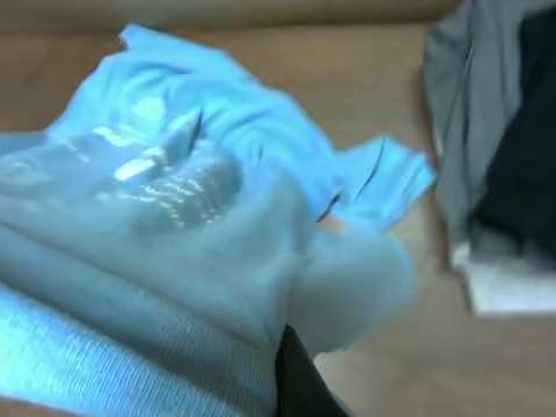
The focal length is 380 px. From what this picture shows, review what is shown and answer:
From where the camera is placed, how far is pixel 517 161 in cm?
25.8

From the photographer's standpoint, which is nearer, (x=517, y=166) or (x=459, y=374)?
(x=517, y=166)

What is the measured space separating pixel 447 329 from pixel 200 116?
35.5 cm

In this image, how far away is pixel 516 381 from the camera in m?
0.349

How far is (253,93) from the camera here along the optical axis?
1.476 feet

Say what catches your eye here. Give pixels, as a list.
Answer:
- cloth (132, 266)

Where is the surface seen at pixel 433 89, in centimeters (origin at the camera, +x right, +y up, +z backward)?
(14.4, 11.0, -34.9)

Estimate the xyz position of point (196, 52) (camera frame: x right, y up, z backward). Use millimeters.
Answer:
(-104, 197, -470)

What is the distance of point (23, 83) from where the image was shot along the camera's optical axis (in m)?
0.554

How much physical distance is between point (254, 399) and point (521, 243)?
0.291 m

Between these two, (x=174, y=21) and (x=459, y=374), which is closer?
(x=459, y=374)

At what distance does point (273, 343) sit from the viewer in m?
0.080

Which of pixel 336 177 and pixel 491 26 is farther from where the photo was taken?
pixel 336 177

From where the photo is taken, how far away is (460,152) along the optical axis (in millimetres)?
320

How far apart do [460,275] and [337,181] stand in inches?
6.03

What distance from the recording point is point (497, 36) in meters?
0.303

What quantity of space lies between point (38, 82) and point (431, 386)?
0.648m

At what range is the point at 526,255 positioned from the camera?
291mm
